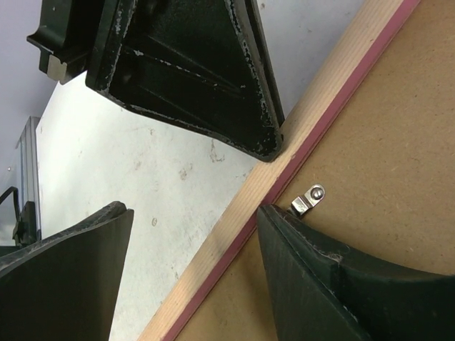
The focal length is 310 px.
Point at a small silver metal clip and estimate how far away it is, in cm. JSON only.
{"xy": [306, 199], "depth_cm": 14.0}
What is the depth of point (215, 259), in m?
0.165
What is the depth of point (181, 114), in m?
0.133
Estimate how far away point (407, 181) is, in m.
0.113
